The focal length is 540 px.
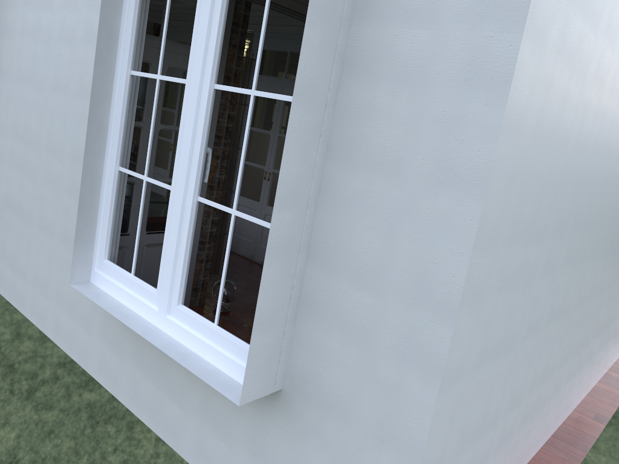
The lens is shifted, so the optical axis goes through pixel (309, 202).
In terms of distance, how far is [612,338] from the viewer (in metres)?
4.92

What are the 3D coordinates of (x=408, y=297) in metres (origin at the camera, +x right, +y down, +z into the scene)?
(0.37, 0.35, 1.99)

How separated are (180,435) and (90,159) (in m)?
1.61

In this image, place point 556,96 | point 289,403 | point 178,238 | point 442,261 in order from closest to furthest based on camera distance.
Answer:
1. point 442,261
2. point 556,96
3. point 289,403
4. point 178,238

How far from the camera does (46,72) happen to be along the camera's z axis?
153 inches

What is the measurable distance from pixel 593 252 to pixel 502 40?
2152 millimetres

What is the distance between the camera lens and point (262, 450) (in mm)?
2492

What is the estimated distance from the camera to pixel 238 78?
4.65m

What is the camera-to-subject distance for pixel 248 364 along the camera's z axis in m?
2.18

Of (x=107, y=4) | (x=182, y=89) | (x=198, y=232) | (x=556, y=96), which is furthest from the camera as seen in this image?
(x=198, y=232)

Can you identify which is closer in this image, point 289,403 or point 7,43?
point 289,403

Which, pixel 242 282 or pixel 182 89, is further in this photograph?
pixel 242 282

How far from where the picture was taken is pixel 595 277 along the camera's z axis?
11.8 feet

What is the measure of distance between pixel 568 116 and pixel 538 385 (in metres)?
1.66

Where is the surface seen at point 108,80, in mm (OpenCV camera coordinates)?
(-1131, -687, 3013)

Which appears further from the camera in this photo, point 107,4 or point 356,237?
point 107,4

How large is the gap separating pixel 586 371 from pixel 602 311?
51 cm

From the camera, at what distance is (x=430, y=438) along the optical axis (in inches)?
77.6

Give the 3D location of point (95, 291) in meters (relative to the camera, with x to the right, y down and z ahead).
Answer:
(-1.24, 0.52, 3.10)

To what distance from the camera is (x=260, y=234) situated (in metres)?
6.55

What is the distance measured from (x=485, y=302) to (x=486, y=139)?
2.16 feet

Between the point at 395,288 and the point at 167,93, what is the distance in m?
2.86

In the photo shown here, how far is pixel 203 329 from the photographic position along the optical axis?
2.57m
